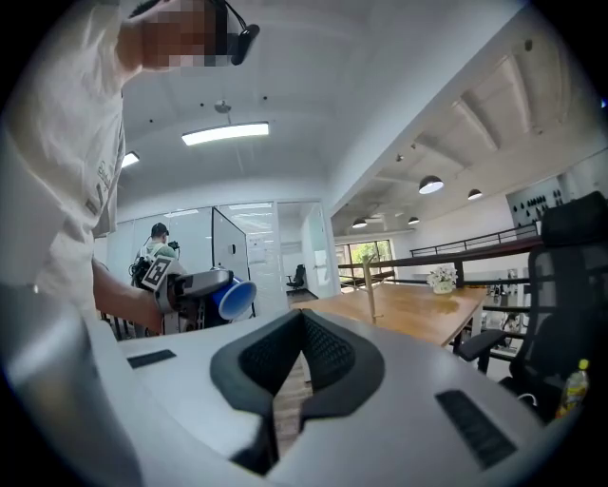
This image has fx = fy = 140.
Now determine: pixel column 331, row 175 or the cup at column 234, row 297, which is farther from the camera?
pixel column 331, row 175
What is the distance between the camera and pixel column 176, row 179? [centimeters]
235.7
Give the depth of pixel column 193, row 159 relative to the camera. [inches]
94.9
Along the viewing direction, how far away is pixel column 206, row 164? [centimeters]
253.8
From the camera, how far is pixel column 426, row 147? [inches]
100.3
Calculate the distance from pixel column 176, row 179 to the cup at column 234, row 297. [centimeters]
372.7
